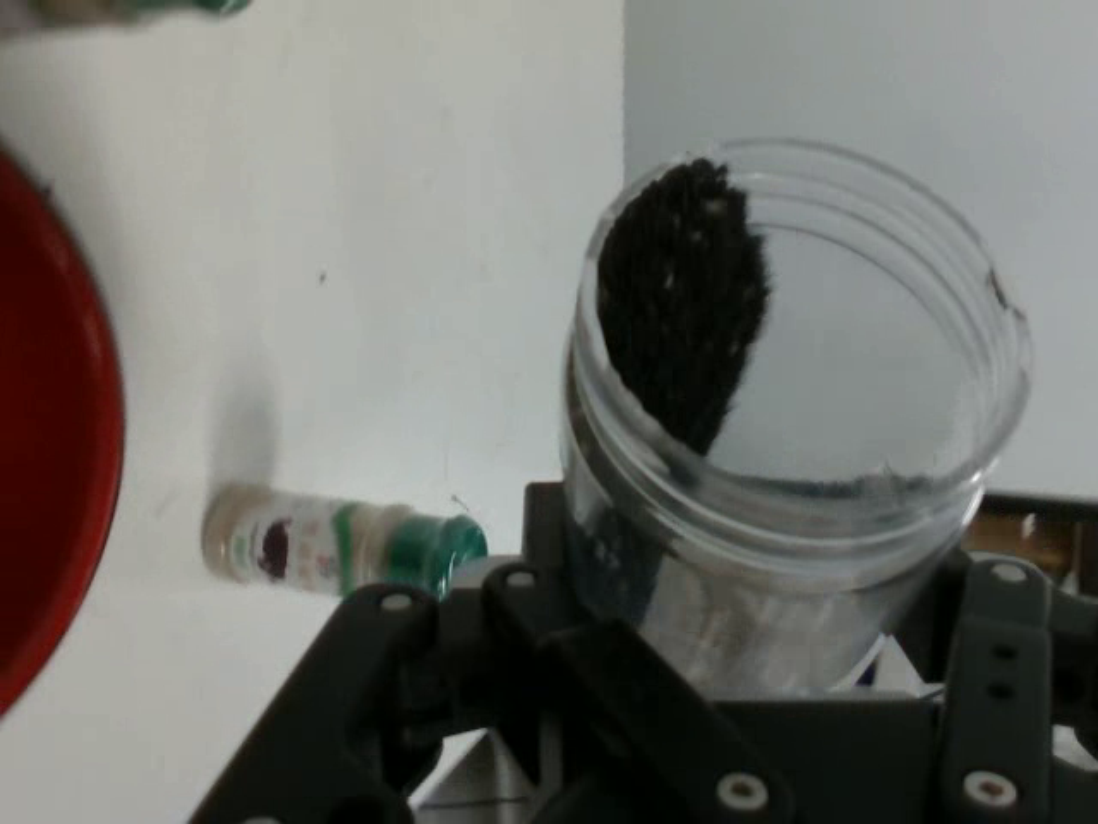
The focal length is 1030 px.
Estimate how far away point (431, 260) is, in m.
0.526
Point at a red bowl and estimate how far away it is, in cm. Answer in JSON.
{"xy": [54, 466], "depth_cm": 27.3}
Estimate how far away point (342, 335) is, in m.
0.462
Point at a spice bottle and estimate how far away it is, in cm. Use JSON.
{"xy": [335, 545], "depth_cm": 36.9}
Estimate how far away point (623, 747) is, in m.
0.103
